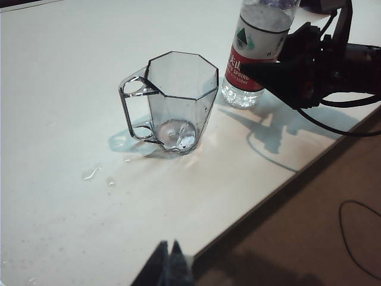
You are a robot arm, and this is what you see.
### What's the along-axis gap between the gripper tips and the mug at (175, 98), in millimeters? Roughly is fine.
186

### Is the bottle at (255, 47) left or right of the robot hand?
right

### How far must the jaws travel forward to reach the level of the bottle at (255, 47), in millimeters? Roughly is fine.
277

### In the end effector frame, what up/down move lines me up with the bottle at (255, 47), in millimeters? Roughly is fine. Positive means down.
-22

